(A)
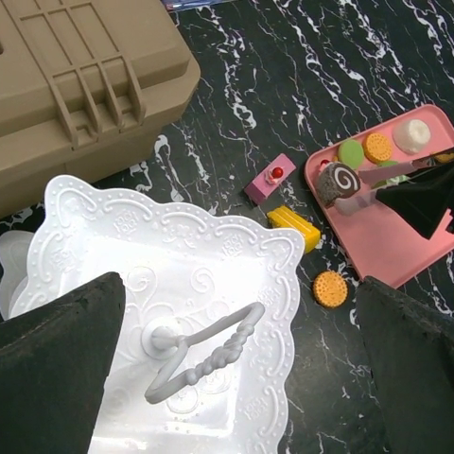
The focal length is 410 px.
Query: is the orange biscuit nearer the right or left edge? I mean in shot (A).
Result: right
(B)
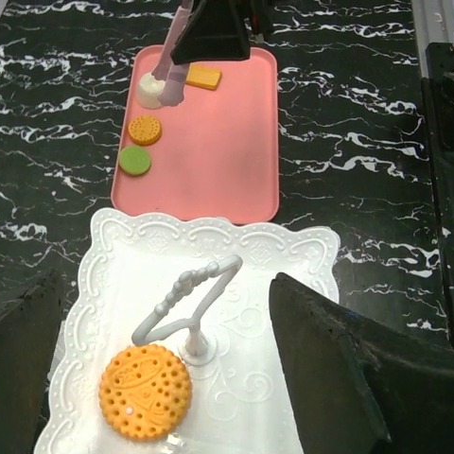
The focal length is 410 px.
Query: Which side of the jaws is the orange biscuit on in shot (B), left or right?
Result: left
